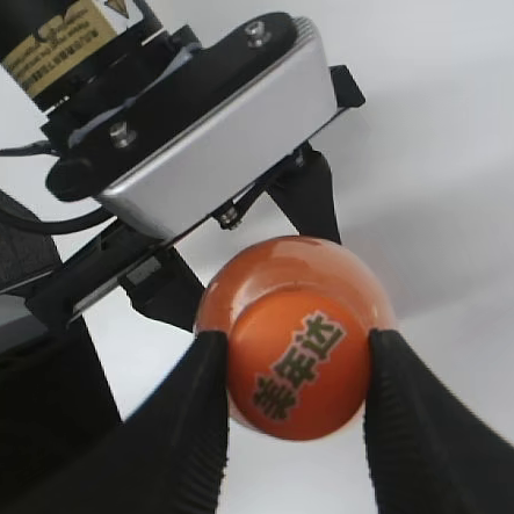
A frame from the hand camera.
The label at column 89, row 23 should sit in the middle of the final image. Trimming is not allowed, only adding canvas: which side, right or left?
left
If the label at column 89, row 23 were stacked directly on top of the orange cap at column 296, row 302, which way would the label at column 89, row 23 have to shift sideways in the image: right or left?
right
